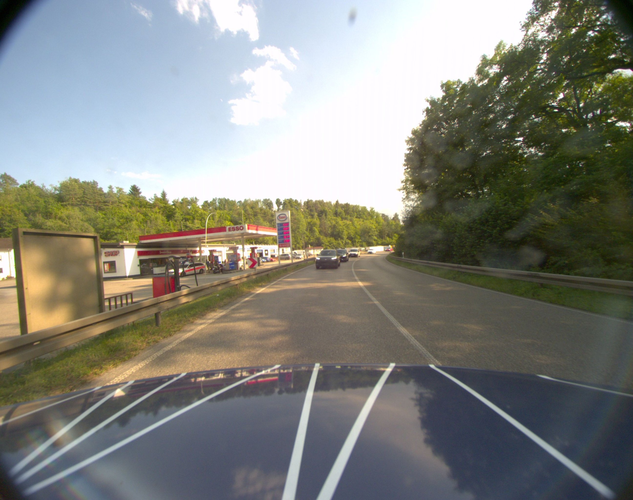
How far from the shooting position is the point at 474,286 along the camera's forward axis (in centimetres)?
917

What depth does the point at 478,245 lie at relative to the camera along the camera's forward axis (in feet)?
39.8

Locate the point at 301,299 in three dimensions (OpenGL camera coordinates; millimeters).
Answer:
(-562, -1606, -7572)

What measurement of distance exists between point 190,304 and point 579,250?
1273 cm

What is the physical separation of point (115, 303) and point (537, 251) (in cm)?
1512

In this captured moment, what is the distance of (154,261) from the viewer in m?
36.5

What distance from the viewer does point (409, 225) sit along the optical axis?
28.5 metres

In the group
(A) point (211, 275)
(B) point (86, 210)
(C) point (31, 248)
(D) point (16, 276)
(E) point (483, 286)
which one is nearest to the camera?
(D) point (16, 276)

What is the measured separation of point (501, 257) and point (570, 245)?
5.02 meters

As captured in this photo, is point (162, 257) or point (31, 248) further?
point (162, 257)

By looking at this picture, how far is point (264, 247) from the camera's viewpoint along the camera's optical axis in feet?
203

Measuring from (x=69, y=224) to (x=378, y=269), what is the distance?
78427mm

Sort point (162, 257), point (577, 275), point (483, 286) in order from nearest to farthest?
point (577, 275)
point (483, 286)
point (162, 257)

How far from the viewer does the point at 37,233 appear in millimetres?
70070

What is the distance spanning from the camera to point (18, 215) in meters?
60.5

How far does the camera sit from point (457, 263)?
13598 mm

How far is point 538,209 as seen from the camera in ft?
33.9

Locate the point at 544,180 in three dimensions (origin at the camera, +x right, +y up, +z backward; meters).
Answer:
(13.75, 4.38, -13.47)

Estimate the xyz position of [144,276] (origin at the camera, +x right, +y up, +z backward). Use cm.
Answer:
(-2161, -305, -2778)

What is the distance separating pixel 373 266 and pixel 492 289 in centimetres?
1343

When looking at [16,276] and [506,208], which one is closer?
[16,276]

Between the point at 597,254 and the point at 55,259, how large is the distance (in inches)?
564

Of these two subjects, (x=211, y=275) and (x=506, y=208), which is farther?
(x=211, y=275)
